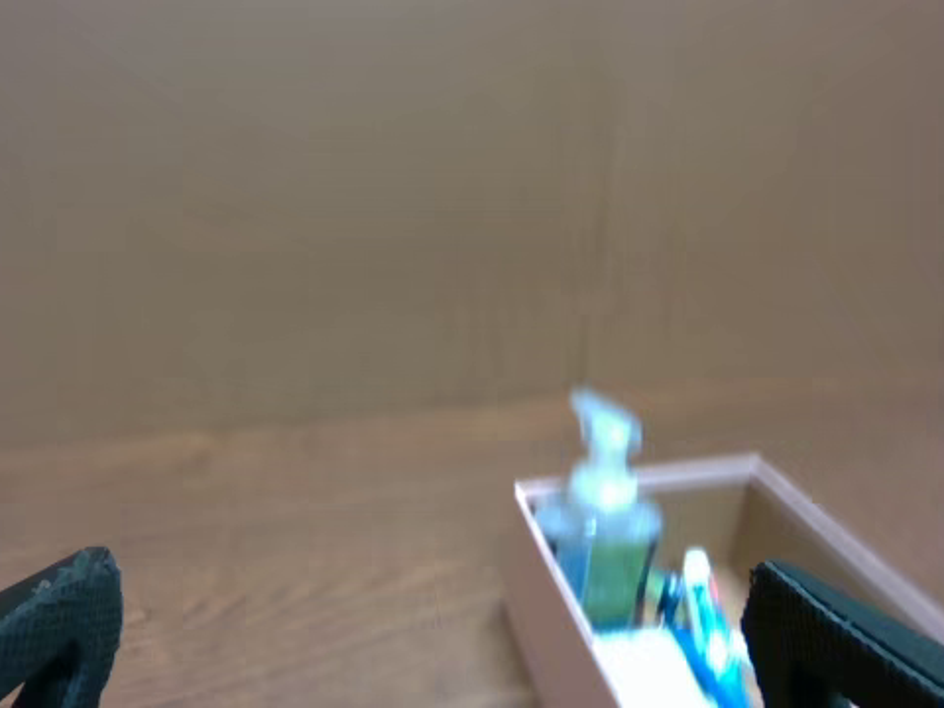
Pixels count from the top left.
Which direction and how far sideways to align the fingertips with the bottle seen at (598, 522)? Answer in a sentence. To line the gripper up with the bottle seen at (598, 522), it needs to move 9.8 cm right.
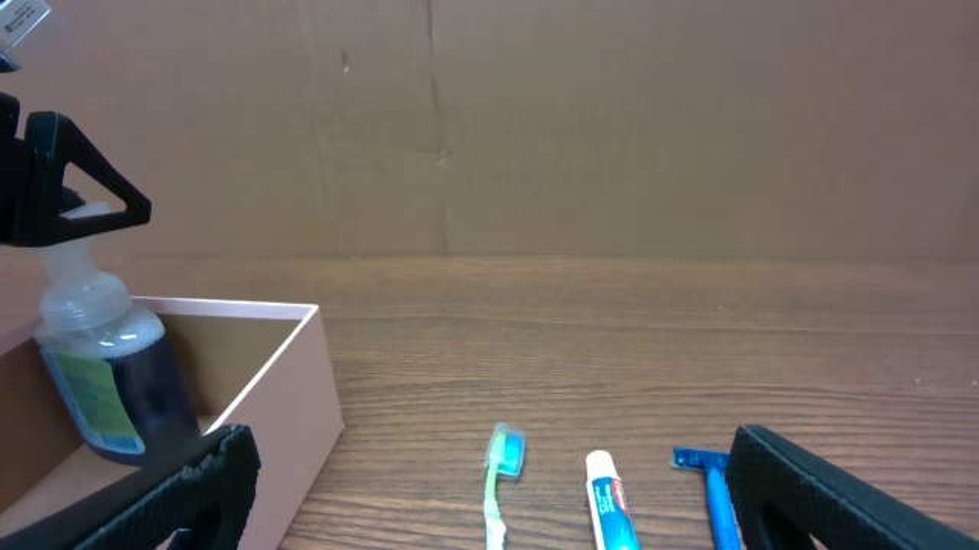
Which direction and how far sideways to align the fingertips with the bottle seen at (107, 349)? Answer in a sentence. To line the gripper up with the bottle seen at (107, 349), it needs to move 22.6 cm left.
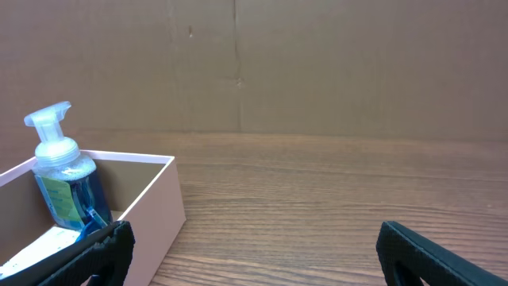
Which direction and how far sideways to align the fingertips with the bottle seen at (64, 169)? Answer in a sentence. To line the gripper up with the bottle seen at (64, 169), it needs to move 22.2 cm left.
